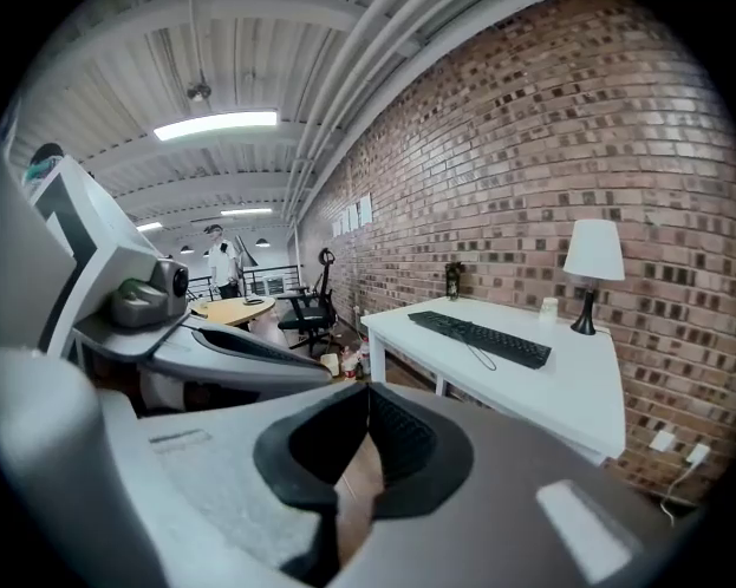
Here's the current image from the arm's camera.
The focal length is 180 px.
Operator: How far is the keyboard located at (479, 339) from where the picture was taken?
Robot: Roughly 42.7 centimeters from the viewpoint.
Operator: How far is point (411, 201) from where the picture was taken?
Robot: Roughly 117.2 centimeters from the viewpoint.
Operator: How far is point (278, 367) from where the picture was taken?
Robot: Roughly 8.5 centimeters from the viewpoint.
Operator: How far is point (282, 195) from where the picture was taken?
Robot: Roughly 394.0 centimeters from the viewpoint.
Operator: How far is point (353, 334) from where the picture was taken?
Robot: Roughly 239.7 centimeters from the viewpoint.
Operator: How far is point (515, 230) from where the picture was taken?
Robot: Roughly 63.7 centimeters from the viewpoint.
